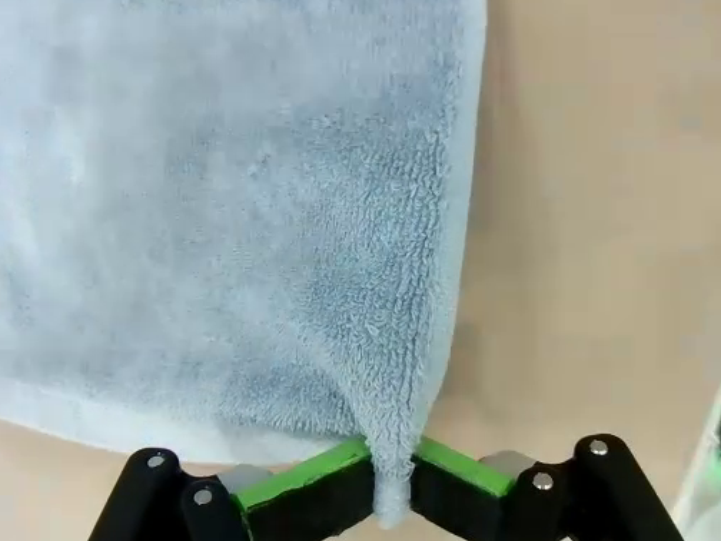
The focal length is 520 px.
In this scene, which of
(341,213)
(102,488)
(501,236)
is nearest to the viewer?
(341,213)

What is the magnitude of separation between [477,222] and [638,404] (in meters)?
0.104

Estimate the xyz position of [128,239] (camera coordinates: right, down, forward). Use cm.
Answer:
(-7.6, -1.0, 15.8)

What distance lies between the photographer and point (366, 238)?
0.478ft

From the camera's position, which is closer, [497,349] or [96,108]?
[96,108]

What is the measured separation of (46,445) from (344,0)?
0.218 meters

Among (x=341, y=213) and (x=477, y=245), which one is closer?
(x=341, y=213)

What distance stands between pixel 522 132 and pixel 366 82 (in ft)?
0.180

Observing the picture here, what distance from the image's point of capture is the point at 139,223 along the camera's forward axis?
157 mm

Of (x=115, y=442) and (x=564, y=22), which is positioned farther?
(x=115, y=442)

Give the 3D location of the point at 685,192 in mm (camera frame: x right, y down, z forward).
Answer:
(118, -29, 162)

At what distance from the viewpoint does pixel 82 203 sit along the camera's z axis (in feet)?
0.515

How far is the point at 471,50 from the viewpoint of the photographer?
13.5 cm

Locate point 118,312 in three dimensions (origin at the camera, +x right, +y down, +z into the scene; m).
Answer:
(-0.082, 0.014, 0.163)

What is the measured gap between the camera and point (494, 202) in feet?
0.542

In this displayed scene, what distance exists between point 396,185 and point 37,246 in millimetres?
128

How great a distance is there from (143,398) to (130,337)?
21 mm

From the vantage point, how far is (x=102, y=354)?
0.542 feet

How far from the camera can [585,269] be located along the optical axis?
17.1 centimetres

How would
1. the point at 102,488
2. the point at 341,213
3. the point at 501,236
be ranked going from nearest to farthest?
the point at 341,213 → the point at 501,236 → the point at 102,488

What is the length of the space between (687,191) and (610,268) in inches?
1.66

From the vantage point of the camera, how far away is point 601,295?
0.173 m

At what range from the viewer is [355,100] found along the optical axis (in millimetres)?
141
